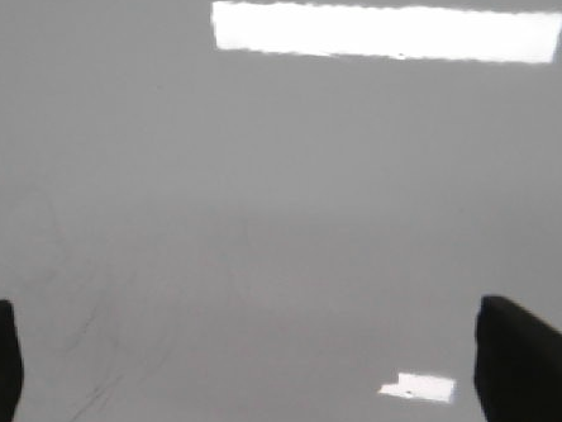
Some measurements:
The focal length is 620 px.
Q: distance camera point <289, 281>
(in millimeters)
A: I'd say 317 mm.
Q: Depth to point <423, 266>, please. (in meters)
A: I'd estimate 0.31 m.
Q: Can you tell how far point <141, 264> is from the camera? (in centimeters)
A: 32 cm.
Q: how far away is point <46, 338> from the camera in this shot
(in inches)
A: Point <46, 338> sits about 13 in away.
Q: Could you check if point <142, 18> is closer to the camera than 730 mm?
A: Yes.
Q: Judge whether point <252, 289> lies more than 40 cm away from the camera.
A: No.
